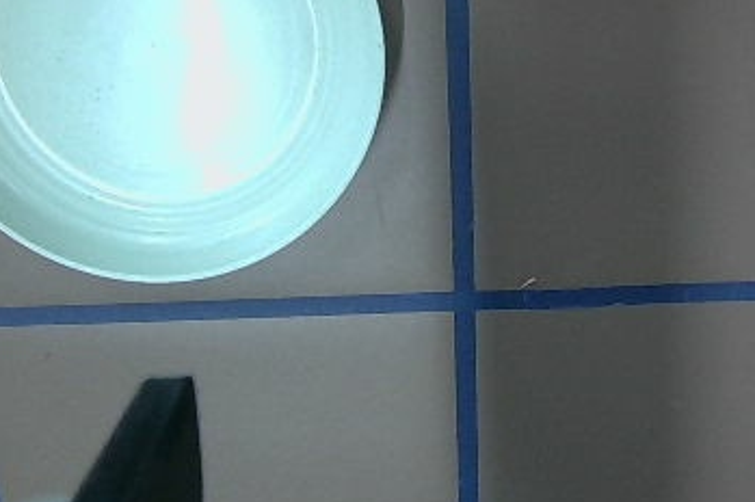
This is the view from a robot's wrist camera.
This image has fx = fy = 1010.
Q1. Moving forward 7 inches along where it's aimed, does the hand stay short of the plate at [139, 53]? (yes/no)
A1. yes

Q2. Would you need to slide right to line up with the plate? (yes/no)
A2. no

